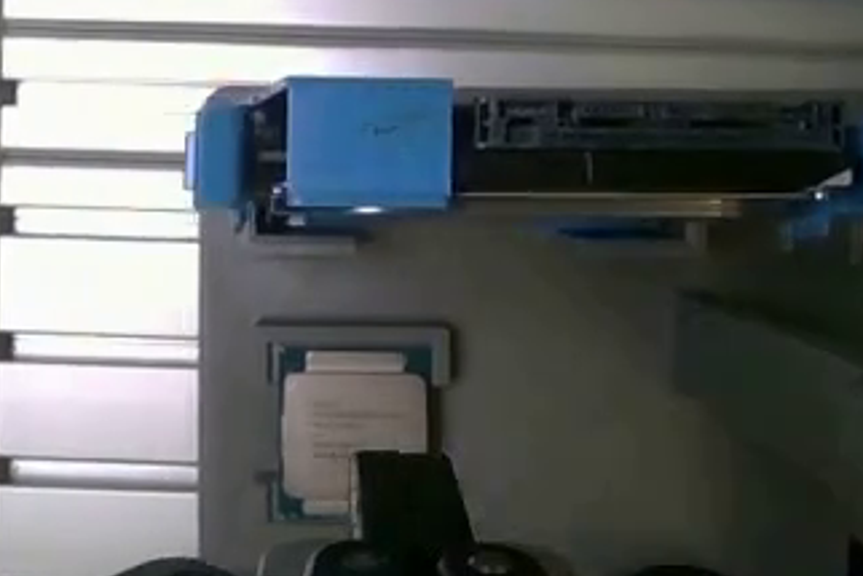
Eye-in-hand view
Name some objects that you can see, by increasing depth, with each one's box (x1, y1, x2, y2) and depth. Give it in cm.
blue bracket: [185, 91, 252, 212], 16.1 cm
blue bracket: [281, 78, 456, 212], 16.6 cm

